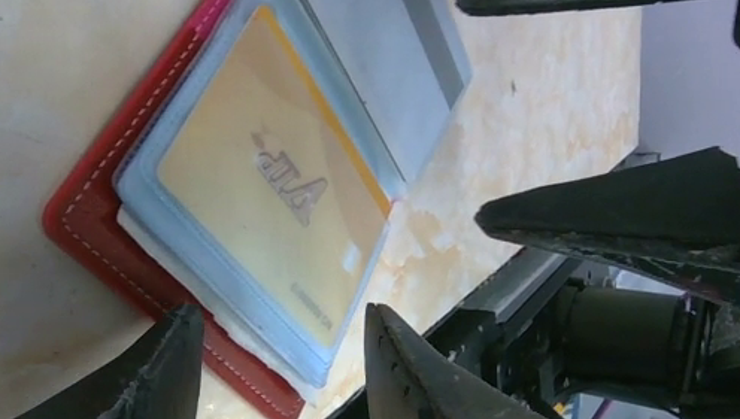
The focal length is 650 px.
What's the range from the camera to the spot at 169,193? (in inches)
Close to 5.3 in.
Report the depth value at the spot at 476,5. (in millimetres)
That's 161 mm.
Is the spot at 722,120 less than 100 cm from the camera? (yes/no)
yes
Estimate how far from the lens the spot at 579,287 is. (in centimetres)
That's 38.8 cm.
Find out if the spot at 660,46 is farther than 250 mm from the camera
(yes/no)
yes
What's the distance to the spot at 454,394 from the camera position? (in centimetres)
Somewhere near 9.2 cm.
